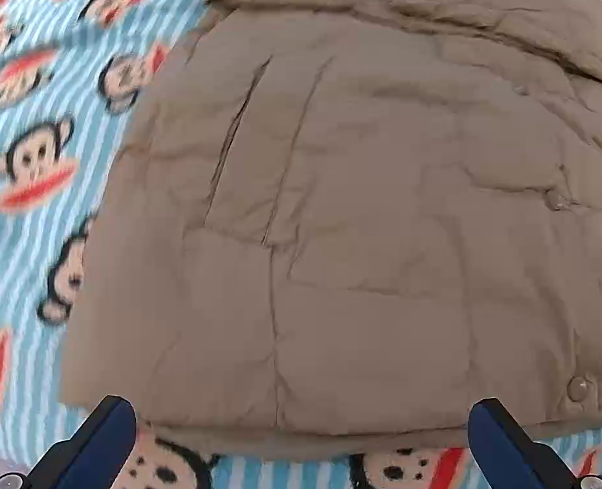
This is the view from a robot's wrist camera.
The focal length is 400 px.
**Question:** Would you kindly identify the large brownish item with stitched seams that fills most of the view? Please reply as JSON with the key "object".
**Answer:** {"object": "quilted jacket"}

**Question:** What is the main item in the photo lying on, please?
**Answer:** It is lying on a blue and white striped fabric printed with cartoon monkey faces.

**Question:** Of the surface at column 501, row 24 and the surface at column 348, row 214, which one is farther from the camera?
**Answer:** surface at column 501, row 24

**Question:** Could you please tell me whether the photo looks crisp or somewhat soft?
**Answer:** The photo looks somewhat soft, with fine details slightly blurred.

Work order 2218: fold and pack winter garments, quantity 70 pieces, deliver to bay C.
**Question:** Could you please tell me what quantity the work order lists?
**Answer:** The work order lists a quantity of 70 pieces.

